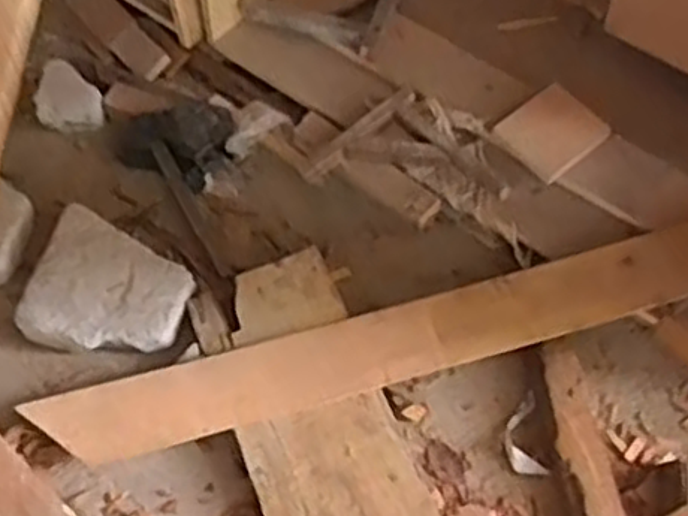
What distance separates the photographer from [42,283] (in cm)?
123.4

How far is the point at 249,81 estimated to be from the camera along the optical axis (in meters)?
1.434

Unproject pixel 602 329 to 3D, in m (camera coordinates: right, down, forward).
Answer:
(0.337, 0.094, 1.240)

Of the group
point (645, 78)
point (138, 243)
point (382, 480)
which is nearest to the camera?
point (382, 480)

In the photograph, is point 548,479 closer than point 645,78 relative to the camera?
Yes

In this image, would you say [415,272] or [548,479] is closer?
[548,479]

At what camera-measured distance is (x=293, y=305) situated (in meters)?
1.229

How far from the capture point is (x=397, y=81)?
1361 mm

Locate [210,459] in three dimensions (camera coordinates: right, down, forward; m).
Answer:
(-0.163, 0.246, 1.173)

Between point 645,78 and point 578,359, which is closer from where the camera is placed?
point 578,359

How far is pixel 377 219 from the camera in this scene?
4.322 feet

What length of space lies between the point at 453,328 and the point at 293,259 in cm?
23.1

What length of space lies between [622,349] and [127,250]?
0.656 meters

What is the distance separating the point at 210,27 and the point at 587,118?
568mm

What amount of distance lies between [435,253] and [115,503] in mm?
523

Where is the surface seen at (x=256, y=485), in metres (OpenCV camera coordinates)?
(-0.103, 0.268, 1.131)

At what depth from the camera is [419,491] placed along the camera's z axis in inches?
43.12

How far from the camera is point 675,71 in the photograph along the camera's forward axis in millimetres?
1376

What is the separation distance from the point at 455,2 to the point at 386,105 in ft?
0.868

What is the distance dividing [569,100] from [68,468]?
83.2cm

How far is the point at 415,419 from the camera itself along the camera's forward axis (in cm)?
118.5

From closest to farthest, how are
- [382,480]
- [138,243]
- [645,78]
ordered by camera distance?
[382,480], [138,243], [645,78]

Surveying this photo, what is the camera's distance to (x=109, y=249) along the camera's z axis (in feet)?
4.066
